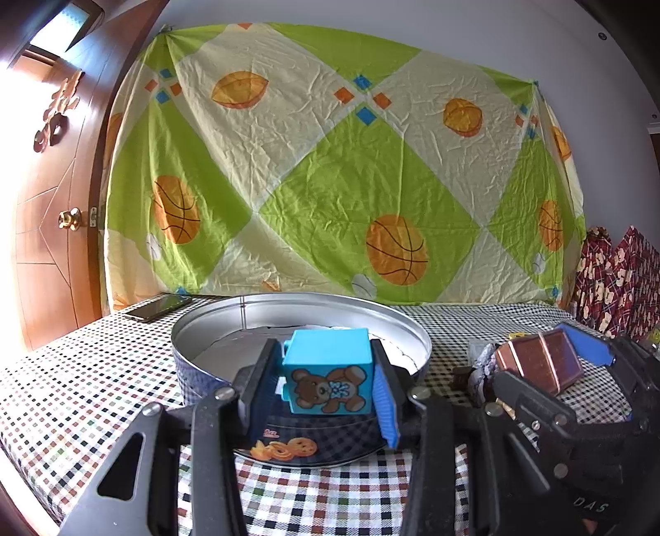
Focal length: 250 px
how far is it the blue toy cube at pixel column 330, row 351 to the round metal tin at pixel column 301, row 298
(in inches)
=> 11.1 in
Quick check: how far is the patterned sheet at pixel column 330, row 165 from pixel column 148, row 227, in inches?
=> 17.9 in
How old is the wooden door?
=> The photo can't show how old the door is.
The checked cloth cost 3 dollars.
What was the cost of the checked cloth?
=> The checked cloth cost 3 dollars.
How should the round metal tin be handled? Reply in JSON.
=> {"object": "round metal tin", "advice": "Hold it by the outside with a steady grip, keep it level, and watch for sharp edges on the rim."}
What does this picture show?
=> A black gripper holds a blue cube with a teddy bear on it over a round metal tin on a checked cloth, with a green and cream basketball-patterned sheet hanging behind.
I want to know how far the round metal tin at pixel column 301, row 298 is from the camera. (in inches)
=> 15.2 in
